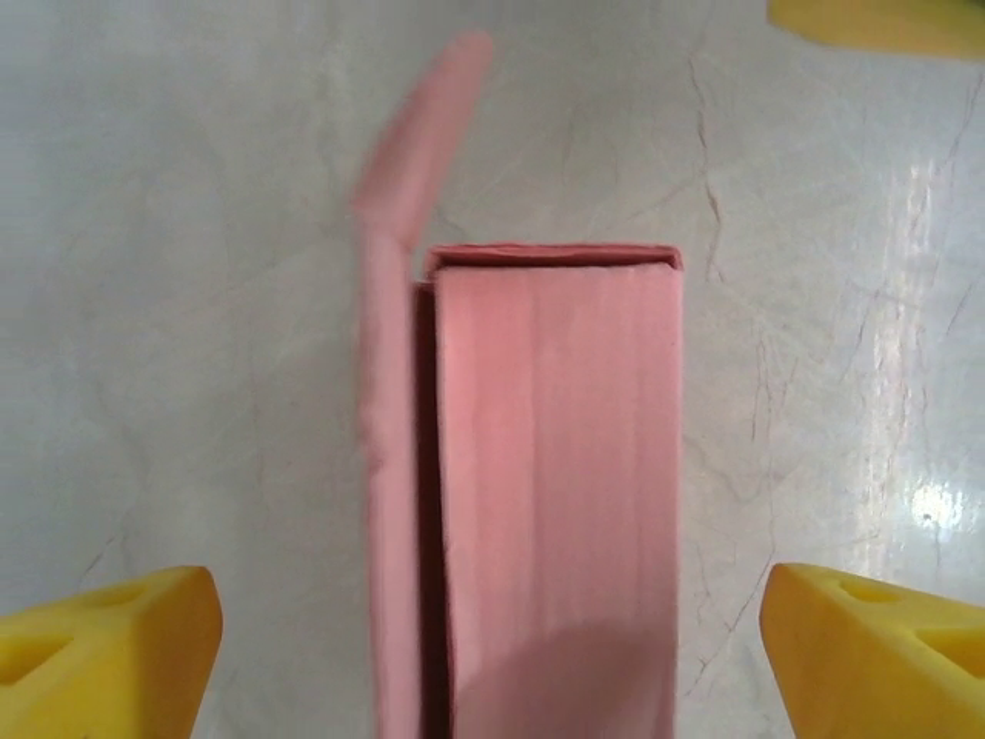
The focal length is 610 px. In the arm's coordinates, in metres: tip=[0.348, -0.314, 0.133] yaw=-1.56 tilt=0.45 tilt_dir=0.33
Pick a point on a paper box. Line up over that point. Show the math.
Paper box: pixel (554, 493)
Going straight down, the gripper lands at: (488, 600)
Offset right in the picture: about 0.010 m
Offset up in the picture: about 0.016 m
Picture right, in the arm's axes = (cos(yaw), sin(yaw)) = (cos(-1.56), sin(-1.56)) = (0.011, -1.000)
Picture up, in the arm's axes = (-sin(yaw), cos(yaw)) = (1.000, 0.011)
Move = offset right * picture right + offset up * picture up = 0.010 * (0.011, -1.000) + 0.016 * (1.000, 0.011) = (0.016, -0.010) m
Target = tip + move = (0.348, -0.314) + (0.016, -0.010) = (0.364, -0.324) m
Distance to move = sqrt(0.016^2 + (-0.010)^2) = 0.019 m
Lined up to begin with (within 0.02 m)? 0.019 < 0.02, so yes
